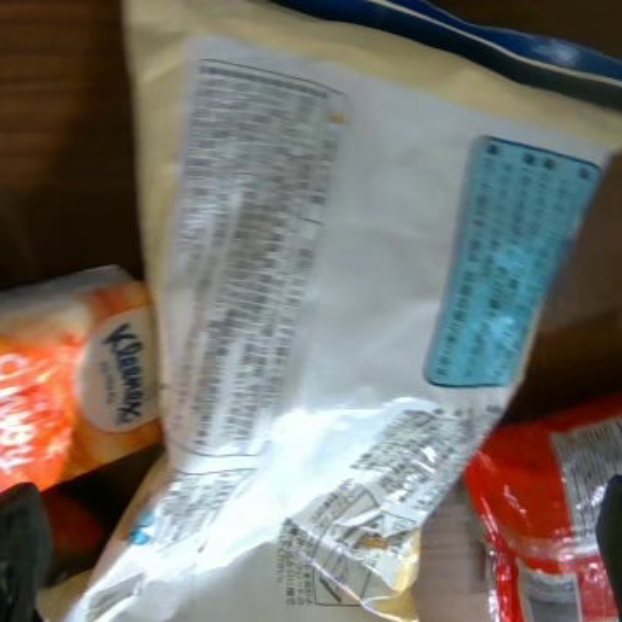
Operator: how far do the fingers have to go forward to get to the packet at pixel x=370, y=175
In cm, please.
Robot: 5.4cm
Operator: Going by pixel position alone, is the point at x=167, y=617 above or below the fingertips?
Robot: below
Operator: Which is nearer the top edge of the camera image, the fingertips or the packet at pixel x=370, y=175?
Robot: the packet at pixel x=370, y=175
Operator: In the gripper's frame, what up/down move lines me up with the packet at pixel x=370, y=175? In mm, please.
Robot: 45mm up
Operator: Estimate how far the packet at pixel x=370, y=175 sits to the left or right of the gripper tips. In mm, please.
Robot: 10mm right
